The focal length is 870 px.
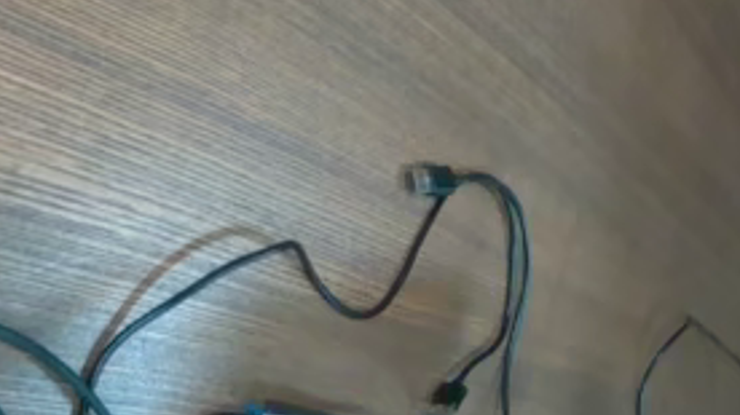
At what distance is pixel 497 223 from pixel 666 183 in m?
0.229

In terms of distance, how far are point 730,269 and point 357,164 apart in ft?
1.680

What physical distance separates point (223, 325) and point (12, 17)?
0.143 metres

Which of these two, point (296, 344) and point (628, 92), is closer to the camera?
point (296, 344)

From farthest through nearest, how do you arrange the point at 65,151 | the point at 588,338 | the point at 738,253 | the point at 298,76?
the point at 738,253, the point at 588,338, the point at 298,76, the point at 65,151

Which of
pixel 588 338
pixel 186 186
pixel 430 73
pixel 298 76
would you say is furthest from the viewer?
pixel 588 338

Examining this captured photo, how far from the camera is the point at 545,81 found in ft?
1.724

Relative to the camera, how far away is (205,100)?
326 mm

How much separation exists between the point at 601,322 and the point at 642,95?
0.156 meters

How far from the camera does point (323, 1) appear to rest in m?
0.374

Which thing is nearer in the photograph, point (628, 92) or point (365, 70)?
point (365, 70)

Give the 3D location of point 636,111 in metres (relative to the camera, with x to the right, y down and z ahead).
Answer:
(0.175, -0.063, 0.622)

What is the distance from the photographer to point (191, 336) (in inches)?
12.89

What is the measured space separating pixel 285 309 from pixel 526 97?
21.4cm

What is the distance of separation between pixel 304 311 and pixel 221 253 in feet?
0.188

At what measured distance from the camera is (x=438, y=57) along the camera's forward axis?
44.1 centimetres

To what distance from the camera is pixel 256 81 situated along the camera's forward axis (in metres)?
0.346

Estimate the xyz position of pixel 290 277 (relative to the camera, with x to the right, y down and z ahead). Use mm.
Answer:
(-35, 30, 369)

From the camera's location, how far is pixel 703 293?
2.473 ft

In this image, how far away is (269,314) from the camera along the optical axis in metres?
0.360

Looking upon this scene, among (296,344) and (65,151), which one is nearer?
(65,151)

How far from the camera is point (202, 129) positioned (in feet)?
1.069

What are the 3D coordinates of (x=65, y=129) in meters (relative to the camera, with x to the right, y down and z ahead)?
(-0.101, -0.026, 0.279)
